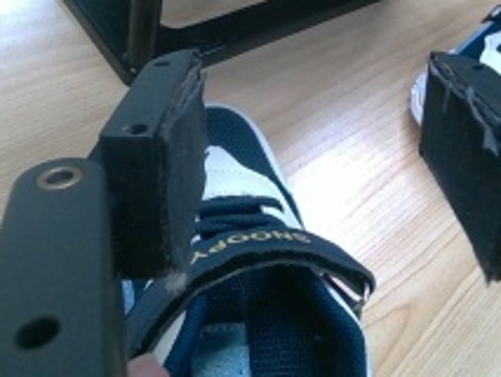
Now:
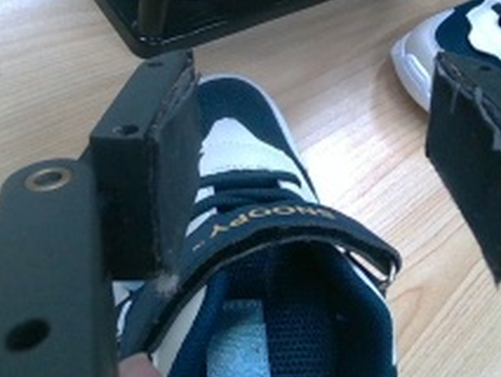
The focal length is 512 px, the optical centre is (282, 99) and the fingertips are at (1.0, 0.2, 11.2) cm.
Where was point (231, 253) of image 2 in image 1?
[210, 278]
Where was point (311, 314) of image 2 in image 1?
[292, 335]
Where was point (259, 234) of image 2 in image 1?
[237, 260]
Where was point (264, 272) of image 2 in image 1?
[241, 296]
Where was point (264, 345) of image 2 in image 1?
[247, 366]
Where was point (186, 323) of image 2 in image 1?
[166, 347]
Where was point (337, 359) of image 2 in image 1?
out of view
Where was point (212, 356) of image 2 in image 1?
out of view
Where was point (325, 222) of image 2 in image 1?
[300, 246]
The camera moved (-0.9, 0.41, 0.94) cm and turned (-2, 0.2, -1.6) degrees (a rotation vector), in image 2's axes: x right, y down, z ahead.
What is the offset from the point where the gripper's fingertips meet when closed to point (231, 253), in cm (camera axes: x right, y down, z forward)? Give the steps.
Same point in image 1: (210, 278)
Lens distortion: small
Corrected for the turn = (210, 278) rotated by (2, -0.2, 1.6) degrees = (204, 256)
Parallax in x = 204 - 231 = -27 px
Pixels from centre = 204 - 282 = -78 px
Depth = (focal length * move right - pixels from centre * move ahead) / parallax = (512 * (-0.9) - (-78) * 0.94) / (-27) = (-460.8 - (-73.32)) / (-27) = -387.48 / (-27) = 14.4 cm
Right of the camera = (x - centre x) * depth / focal length = (231 - 282) * 14.4 / 512 = -1.4 cm
Down from the camera = (y - centre y) * depth / focal length = (253 - 99) * 14.4 / 512 = 4.3 cm
Offset = (right, down, depth) - fingertips = (-1.4, 4.3, 14.4) - (1.0, 0.2, 11.2) = (-2.4, 4.1, 3.2) cm
If I closed now, would that point be between the fingertips? no
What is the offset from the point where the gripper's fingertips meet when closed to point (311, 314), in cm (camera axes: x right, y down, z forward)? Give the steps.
Same point in image 1: (292, 335)
Lens distortion: small
Corrected for the turn = (292, 335) rotated by (2, -0.2, 1.6) degrees = (284, 314)
Parallax in x = 284 - 311 = -27 px
Pixels from centre = 284 - 282 = 2 px
Depth = (focal length * move right - pixels from centre * move ahead) / parallax = (512 * (-0.9) - 2 * 0.94) / (-27) = (-460.8 - 1.88) / (-27) = -462.68 / (-27) = 17.1 cm
Right of the camera = (x - centre x) * depth / focal length = (311 - 282) * 17.1 / 512 = 1.0 cm
Down from the camera = (y - centre y) * depth / focal length = (314 - 99) * 17.1 / 512 = 7.2 cm
Offset = (right, down, depth) - fingertips = (1.0, 7.2, 17.1) - (1.0, 0.2, 11.2) = (0.0, 7.0, 5.9) cm
If I closed now, would that point be between the fingertips? no
